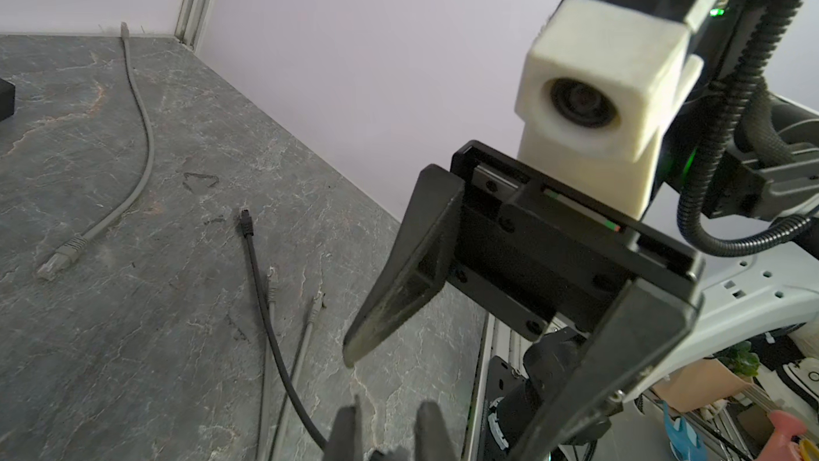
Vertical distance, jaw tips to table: 23.8 centimetres.
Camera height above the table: 32.1 centimetres.
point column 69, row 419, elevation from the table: 0.0 centimetres.
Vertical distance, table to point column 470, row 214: 25.1 centimetres.
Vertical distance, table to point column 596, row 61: 32.5 centimetres.
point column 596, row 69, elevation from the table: 32.3 centimetres.
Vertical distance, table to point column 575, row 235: 28.0 centimetres.
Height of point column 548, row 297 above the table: 24.7 centimetres.
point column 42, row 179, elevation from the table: 0.0 centimetres.
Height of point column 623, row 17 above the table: 33.5 centimetres.
